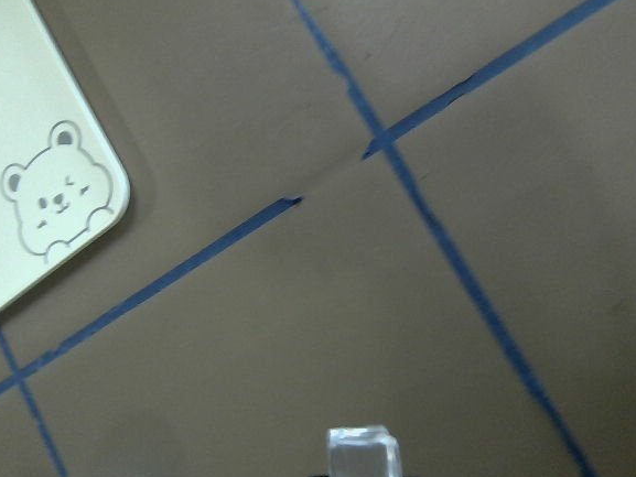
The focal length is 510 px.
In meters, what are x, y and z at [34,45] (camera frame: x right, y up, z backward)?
(-0.252, 0.172, -0.452)

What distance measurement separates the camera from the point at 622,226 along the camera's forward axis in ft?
1.030

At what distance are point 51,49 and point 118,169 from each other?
0.131 m

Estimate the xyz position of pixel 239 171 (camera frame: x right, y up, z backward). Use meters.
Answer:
(-0.060, 0.052, -0.393)

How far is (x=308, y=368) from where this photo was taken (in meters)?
0.380

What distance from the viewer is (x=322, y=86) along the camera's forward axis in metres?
0.371

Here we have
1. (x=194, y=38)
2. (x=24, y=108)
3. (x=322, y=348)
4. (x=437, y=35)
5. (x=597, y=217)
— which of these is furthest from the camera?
(x=24, y=108)

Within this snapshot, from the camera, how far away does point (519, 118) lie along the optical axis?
331mm

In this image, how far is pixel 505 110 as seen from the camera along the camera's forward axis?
1.093 ft

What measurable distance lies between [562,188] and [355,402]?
203mm

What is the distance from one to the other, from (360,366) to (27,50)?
40.1cm

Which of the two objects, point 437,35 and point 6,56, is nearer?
point 437,35

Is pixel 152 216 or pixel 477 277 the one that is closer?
pixel 477 277

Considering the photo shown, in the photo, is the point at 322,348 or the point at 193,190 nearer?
the point at 322,348

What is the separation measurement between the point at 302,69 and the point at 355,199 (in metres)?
0.105

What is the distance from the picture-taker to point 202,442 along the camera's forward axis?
0.409m

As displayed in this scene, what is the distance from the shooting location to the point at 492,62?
335 millimetres

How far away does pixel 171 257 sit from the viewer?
1.356ft

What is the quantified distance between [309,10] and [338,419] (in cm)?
30.1

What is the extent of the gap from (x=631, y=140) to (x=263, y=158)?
246 millimetres

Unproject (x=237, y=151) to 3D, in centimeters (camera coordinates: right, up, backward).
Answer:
(-6.2, 6.7, -39.3)

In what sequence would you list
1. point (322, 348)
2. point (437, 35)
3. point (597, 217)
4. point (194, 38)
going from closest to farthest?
point (597, 217), point (437, 35), point (322, 348), point (194, 38)

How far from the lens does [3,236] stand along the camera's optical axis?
0.467m
